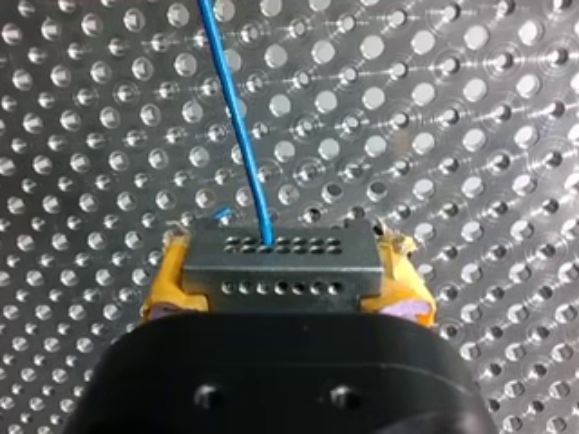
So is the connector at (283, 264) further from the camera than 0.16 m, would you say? Nope
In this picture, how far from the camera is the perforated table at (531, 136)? 0.226 m
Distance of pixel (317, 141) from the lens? 0.242 m
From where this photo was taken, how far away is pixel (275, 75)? 0.236 m
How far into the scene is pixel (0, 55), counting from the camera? 0.257 m
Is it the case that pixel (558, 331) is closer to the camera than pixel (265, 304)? Nope
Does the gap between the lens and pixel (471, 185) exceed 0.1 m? Yep
